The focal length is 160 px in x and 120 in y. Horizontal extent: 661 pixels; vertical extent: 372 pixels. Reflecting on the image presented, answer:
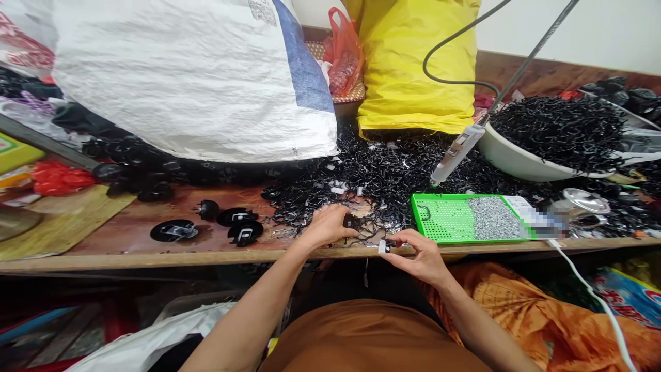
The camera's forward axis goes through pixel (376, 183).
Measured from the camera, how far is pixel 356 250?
1.018 feet

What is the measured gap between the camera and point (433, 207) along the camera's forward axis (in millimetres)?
398

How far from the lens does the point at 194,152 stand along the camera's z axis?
0.300m

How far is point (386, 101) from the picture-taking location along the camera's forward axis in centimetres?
47.7

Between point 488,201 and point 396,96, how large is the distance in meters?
0.449

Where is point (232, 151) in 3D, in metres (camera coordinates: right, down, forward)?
(-0.266, -0.079, 0.304)

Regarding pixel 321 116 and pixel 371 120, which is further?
pixel 371 120

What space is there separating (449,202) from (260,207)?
0.446 metres

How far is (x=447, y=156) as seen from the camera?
30.5 centimetres

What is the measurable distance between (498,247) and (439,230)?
0.128m

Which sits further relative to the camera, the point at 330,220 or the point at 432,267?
the point at 330,220

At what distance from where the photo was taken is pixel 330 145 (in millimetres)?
366

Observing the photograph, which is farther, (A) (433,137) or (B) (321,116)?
(A) (433,137)

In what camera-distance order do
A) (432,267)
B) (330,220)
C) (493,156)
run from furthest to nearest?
(493,156) > (330,220) > (432,267)

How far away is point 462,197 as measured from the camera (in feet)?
1.401

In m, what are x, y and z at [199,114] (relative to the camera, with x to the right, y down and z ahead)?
(-0.299, -0.154, 0.276)

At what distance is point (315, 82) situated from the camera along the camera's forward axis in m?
0.363

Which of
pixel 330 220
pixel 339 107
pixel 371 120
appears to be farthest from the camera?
pixel 339 107

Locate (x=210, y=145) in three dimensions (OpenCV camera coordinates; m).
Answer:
(-0.298, -0.091, 0.294)

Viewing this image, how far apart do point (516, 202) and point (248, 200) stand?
652 millimetres

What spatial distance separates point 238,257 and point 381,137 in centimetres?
48.5

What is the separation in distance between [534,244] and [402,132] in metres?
0.489

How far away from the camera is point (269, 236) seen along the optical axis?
12.56 inches
